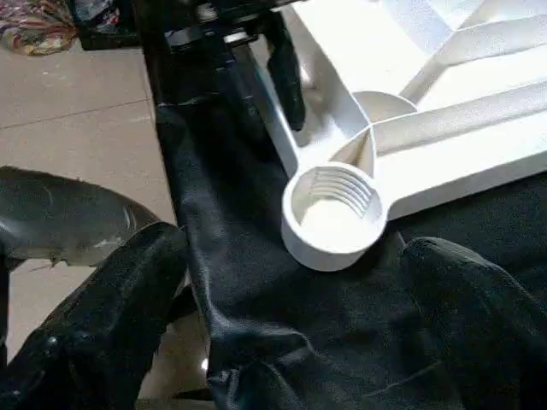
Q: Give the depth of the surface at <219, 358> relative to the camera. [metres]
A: About 0.176 m from the camera.
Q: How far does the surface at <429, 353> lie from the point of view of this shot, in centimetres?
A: The depth is 18.4 cm.
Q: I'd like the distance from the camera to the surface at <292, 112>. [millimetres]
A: That's 221 mm.
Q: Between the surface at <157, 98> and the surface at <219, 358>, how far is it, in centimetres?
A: Straight line: 19.6 cm.
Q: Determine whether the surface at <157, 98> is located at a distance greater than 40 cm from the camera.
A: No
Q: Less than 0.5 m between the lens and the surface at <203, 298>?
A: Yes
